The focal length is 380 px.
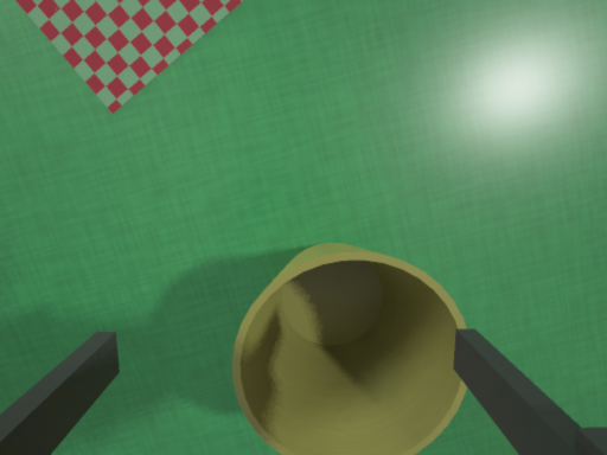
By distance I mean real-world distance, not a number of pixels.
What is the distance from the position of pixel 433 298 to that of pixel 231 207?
4.60 inches

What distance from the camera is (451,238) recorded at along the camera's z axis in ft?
0.719

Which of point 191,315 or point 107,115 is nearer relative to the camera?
point 107,115

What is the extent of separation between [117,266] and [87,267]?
17 millimetres

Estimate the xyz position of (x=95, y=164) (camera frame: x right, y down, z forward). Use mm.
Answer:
(-113, -34, 207)

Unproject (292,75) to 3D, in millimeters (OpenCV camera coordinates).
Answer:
(-6, -80, 201)

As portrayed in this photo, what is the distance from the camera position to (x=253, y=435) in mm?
237

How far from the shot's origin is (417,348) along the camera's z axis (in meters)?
0.179

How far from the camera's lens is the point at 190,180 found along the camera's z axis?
209mm

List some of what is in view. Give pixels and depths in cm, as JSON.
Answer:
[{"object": "cup", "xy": [349, 356], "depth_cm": 21.3}]

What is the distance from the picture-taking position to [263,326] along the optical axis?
0.178 meters

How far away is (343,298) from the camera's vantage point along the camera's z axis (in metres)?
0.219

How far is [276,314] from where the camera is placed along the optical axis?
20.5cm

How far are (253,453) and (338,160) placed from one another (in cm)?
18.8

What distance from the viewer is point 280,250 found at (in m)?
0.218

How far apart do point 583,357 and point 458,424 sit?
8.7 centimetres
